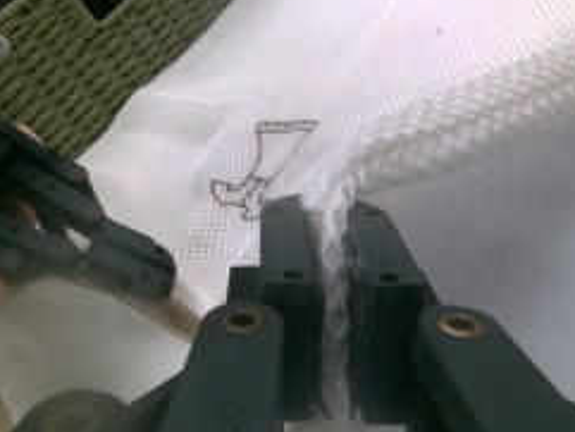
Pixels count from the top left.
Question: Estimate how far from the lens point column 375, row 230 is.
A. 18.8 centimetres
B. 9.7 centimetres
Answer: B

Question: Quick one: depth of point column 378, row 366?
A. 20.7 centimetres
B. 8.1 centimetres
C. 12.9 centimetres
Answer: B

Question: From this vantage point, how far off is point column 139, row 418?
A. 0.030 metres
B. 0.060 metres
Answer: B

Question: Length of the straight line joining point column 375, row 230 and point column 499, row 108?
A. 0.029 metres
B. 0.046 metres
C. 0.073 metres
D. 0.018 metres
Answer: C

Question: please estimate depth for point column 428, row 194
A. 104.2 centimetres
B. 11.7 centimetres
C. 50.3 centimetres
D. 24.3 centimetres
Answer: D

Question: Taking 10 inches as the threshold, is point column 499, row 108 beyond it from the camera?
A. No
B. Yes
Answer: A

